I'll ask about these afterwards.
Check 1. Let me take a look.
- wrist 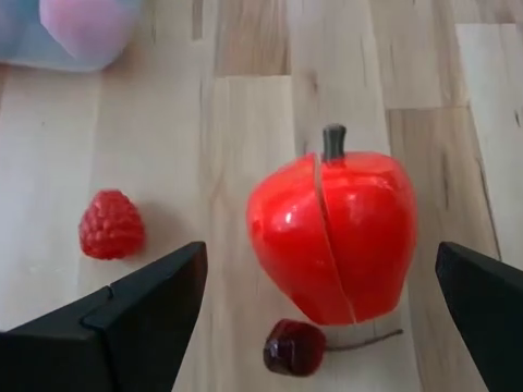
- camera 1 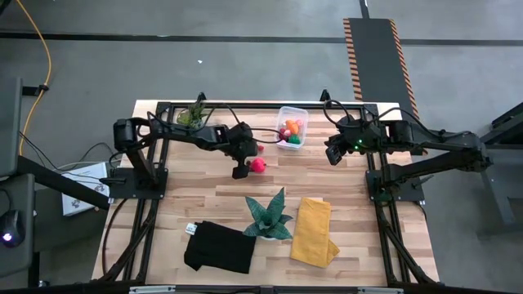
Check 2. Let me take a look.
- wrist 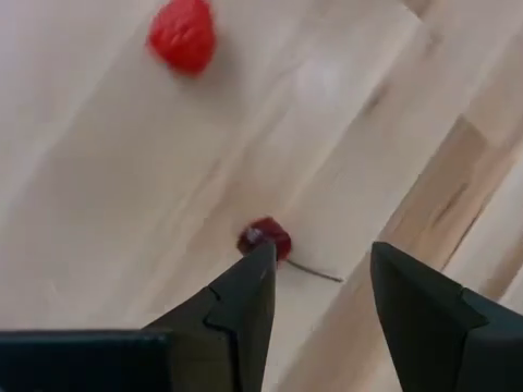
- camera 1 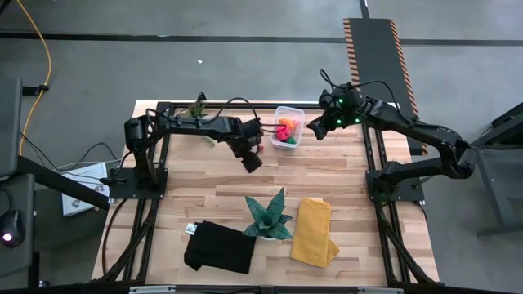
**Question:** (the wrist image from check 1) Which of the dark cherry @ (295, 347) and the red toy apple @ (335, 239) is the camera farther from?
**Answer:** Probably the dark cherry.

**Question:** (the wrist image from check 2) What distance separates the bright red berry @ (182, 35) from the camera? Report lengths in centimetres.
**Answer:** About 12.4 centimeters.

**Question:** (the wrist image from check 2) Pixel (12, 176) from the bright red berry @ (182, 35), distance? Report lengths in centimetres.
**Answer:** About 7.9 centimeters, straight-line.

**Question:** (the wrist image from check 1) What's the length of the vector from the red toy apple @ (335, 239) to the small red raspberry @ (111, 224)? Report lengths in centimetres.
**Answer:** 8.4 centimeters

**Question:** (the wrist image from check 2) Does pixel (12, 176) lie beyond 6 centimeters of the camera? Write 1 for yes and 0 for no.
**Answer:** 1

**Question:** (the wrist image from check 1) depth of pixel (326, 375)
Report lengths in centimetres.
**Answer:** Pixel (326, 375) sits about 13.2 centimeters away.

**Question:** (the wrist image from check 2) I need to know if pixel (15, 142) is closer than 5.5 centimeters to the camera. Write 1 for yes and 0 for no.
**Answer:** 0

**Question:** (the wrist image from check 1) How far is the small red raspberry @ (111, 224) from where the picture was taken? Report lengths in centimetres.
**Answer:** Maybe 13.6 centimeters.

